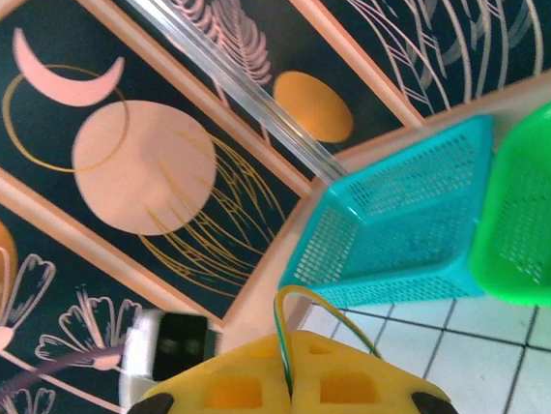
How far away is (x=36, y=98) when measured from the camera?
63.9 cm

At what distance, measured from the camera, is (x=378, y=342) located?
1.766ft

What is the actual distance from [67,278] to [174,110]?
1.167ft

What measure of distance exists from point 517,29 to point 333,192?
0.400m

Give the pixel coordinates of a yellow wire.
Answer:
[280, 314]

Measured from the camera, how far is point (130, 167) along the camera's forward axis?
695 mm

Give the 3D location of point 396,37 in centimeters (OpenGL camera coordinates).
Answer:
(16.8, 23.5, -52.7)

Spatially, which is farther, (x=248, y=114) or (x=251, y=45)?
(x=248, y=114)

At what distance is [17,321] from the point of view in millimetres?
595

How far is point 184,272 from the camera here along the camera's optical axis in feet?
2.352

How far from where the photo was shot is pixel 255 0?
0.610 metres

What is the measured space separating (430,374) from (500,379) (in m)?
0.081

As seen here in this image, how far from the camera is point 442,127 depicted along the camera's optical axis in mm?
609

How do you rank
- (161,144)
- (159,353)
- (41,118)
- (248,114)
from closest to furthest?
(159,353) → (41,118) → (161,144) → (248,114)

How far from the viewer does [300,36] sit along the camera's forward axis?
61.9 cm

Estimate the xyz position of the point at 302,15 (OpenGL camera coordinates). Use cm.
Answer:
(4.1, 29.3, -58.6)

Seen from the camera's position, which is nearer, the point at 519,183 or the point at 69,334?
the point at 519,183

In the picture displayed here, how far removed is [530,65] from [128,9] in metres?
0.672
